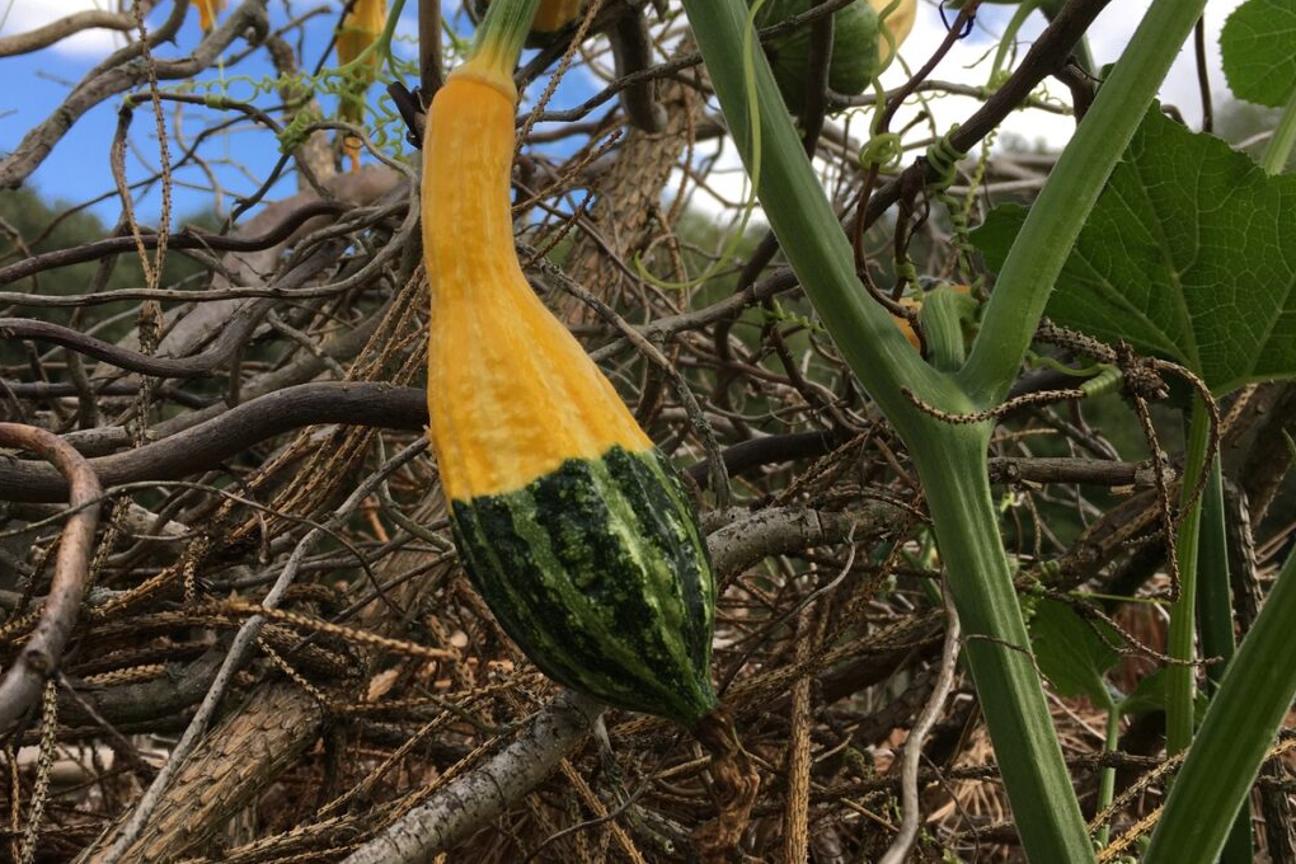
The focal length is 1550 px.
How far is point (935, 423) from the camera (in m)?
0.434
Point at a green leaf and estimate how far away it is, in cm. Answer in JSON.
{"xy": [1235, 263], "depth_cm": 50.8}
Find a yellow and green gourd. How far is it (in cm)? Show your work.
Position in the image: (546, 446)
Endpoints: (431, 104), (643, 710)
Apparent size = √((643 − 431)² + (710 − 104)²) = 642 px
True size ≈ 17.0 cm
Depth = focal length × true size / apparent size = 1550 × 17.0 / 642 = 41.0 cm
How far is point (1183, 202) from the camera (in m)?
0.501
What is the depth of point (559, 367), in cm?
41.7
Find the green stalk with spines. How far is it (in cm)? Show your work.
Position in the image: (1187, 592)
Endpoints: (1178, 752), (1197, 399)
Apparent size = √((1197 − 1178)² + (752 − 399)²) = 354 px
True size ≈ 12.3 cm
Depth = focal length × true size / apparent size = 1550 × 12.3 / 354 = 53.9 cm
